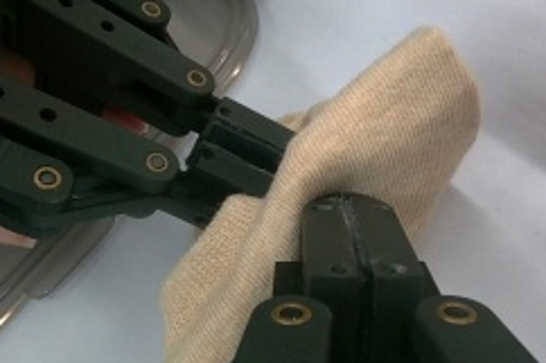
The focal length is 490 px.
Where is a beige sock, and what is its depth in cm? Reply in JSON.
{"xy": [382, 140], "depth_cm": 8.8}
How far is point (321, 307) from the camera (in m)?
0.06
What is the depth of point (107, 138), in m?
0.11
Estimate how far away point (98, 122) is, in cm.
10.9
